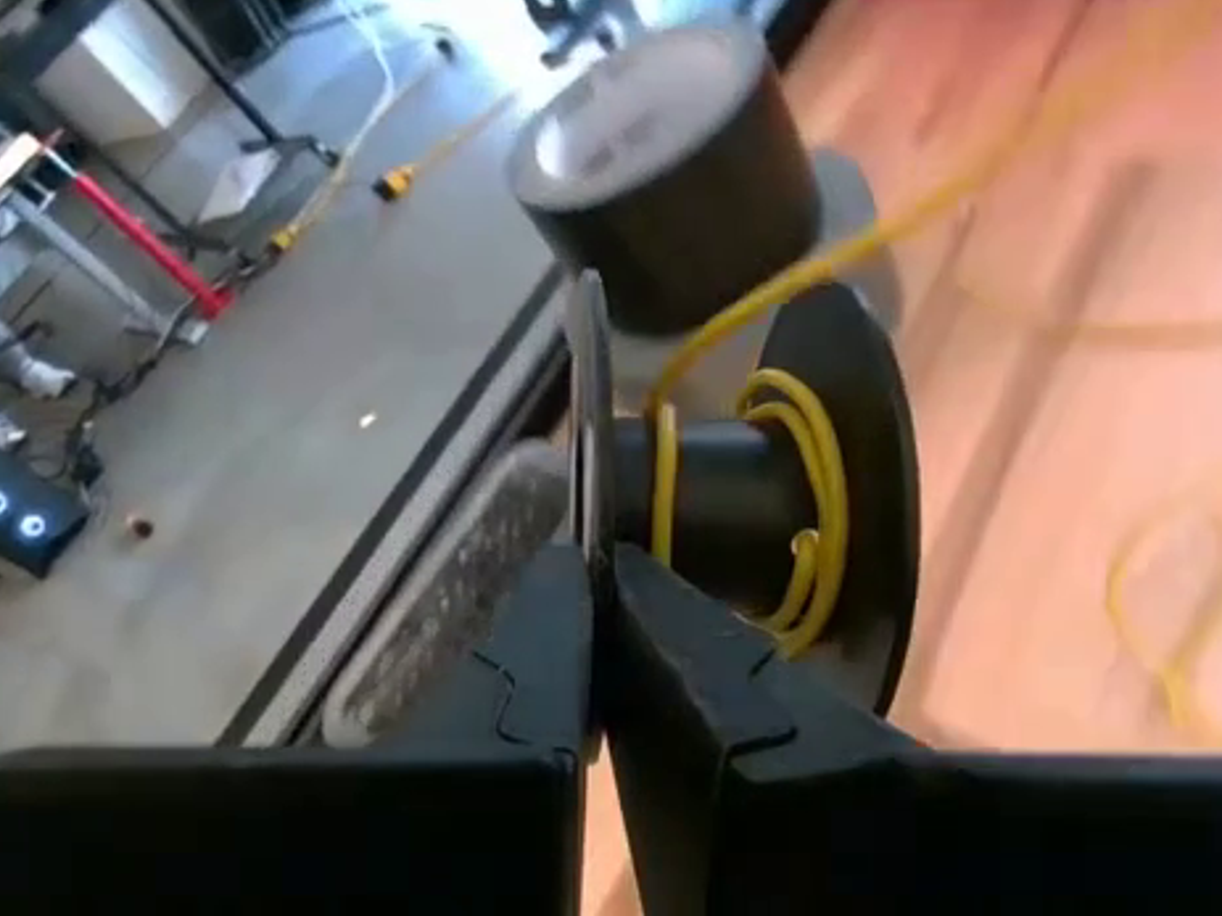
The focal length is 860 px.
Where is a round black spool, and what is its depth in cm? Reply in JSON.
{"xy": [666, 191], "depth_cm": 29.3}
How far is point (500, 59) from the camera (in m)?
3.056
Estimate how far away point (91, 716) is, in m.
1.926
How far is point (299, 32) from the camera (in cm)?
422.5
